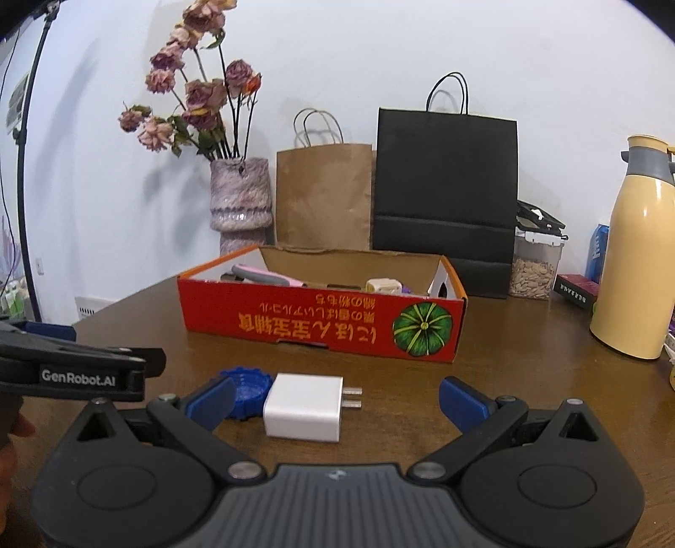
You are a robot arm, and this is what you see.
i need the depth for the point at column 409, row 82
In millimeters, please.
516
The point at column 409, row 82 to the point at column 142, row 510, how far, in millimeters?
709
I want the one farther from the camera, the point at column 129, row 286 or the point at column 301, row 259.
point at column 129, row 286
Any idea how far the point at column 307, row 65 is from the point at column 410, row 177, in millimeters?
367
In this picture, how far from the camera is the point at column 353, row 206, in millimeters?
564
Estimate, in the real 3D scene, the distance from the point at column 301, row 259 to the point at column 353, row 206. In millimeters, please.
141
